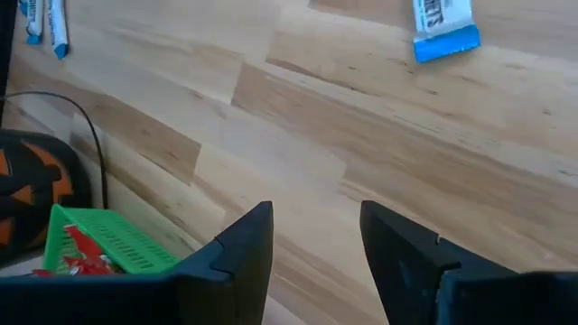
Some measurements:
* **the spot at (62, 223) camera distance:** 0.305 m
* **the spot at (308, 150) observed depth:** 0.222 m
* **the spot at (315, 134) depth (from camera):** 0.219 m
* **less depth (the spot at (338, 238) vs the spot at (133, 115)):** The spot at (338, 238)
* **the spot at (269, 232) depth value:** 0.092 m
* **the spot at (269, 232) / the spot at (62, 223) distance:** 0.321 m
